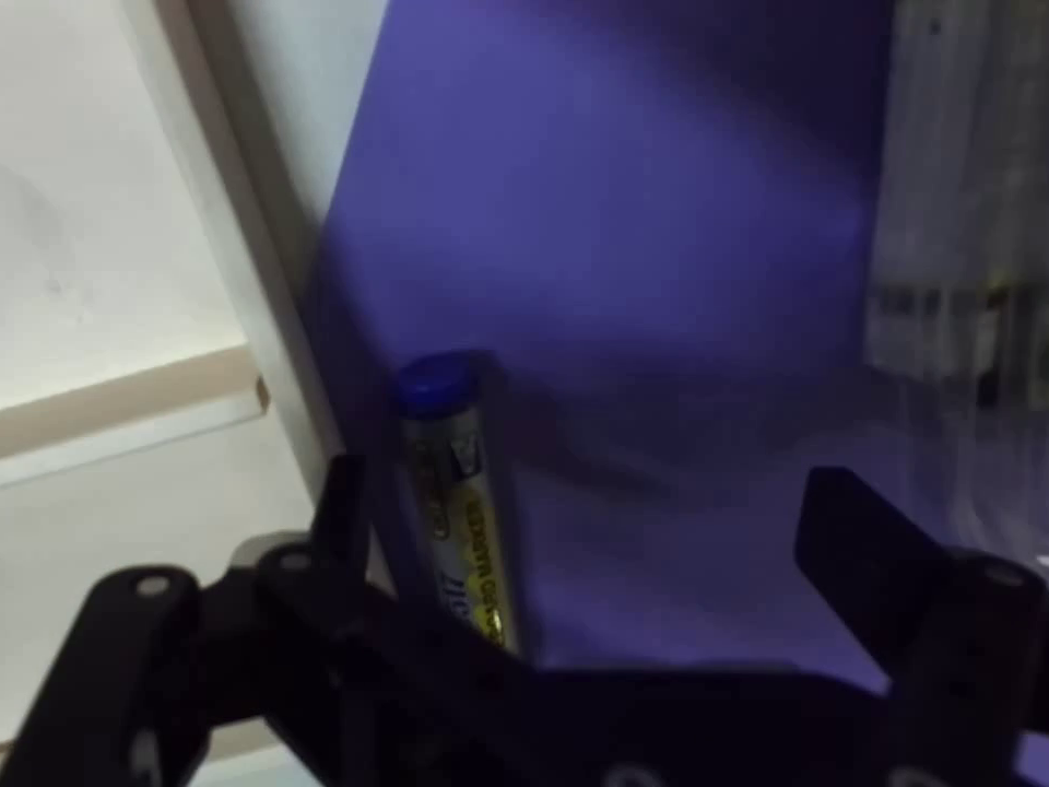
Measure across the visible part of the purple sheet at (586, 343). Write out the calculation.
Real size ≈ 12.3 cm
Endpoints: (314, 343), (859, 343)
Size in pixels = 859 - 314 = 545 px
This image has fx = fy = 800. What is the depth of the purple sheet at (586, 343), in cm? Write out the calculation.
Depth = focal length · real size / size in pixels = 800 · 12.3 / 545 = 18.1 cm
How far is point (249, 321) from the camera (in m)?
0.149
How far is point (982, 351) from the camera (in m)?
0.164
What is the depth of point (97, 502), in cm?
18.8
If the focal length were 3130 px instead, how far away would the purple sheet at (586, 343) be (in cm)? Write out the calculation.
Depth = focal length · real size / size in pixels = 3130 · 12.3 / 545 = 70.6 cm
